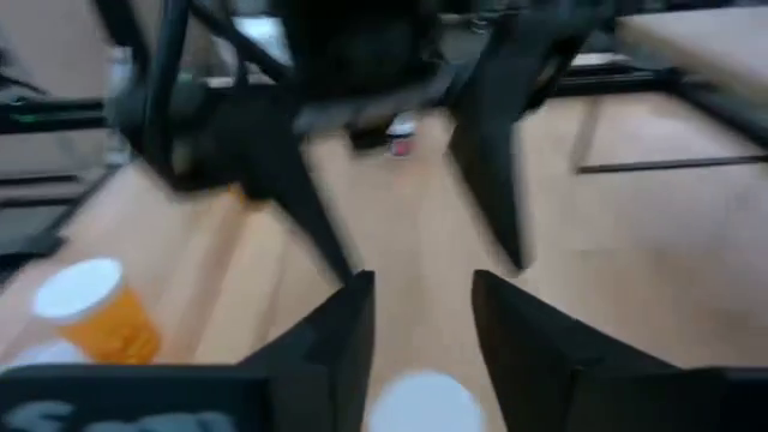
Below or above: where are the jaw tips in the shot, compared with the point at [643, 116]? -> below
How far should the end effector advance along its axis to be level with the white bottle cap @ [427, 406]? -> 2.4 cm
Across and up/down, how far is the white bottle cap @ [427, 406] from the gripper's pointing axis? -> right by 0.6 cm and down by 7.1 cm
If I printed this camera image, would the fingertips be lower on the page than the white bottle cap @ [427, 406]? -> no
